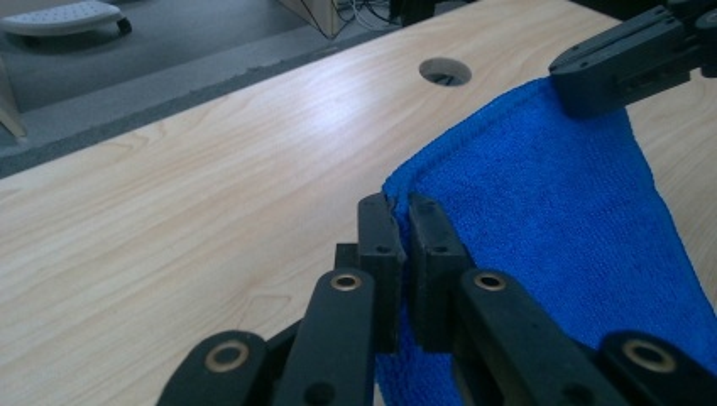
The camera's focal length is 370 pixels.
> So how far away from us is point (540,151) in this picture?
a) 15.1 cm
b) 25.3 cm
a
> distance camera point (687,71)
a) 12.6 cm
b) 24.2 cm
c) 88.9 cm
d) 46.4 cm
a
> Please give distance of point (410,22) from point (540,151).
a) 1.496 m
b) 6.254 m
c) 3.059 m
a
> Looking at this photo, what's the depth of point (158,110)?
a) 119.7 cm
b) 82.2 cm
a
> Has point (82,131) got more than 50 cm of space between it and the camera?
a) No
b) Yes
b
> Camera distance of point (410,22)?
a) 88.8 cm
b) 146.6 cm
b
